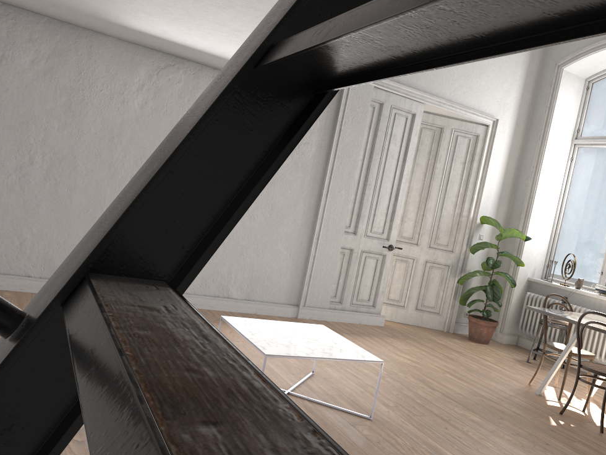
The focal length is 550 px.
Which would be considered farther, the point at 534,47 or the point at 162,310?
the point at 162,310

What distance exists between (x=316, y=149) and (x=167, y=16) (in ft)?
8.13

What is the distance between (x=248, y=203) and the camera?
47 cm

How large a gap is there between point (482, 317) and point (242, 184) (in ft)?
23.5

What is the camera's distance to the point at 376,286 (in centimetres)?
684

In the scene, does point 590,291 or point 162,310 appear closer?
point 162,310

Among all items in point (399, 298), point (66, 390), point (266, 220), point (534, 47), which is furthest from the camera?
point (399, 298)

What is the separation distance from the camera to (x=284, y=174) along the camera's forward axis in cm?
606

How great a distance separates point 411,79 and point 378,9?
667 cm

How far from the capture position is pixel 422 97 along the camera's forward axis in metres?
6.74

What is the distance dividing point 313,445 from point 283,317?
6058mm

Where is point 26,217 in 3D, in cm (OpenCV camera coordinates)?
(-251, -9, 500)

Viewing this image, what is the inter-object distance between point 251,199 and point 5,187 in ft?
16.9

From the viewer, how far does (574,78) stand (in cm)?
735

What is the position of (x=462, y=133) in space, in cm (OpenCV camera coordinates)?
(212, -125, 729)

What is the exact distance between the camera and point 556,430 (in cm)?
410

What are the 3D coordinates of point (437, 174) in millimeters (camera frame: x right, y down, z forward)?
(1785, -697, 7272)

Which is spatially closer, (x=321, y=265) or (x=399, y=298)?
(x=321, y=265)

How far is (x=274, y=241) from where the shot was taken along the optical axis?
611 cm

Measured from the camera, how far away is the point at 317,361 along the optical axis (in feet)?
15.4

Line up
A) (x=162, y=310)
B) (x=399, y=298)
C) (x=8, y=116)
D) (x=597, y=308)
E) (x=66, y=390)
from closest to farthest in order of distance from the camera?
1. (x=162, y=310)
2. (x=66, y=390)
3. (x=8, y=116)
4. (x=597, y=308)
5. (x=399, y=298)

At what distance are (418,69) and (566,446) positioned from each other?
4.18 m

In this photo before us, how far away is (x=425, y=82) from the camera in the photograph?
674 centimetres
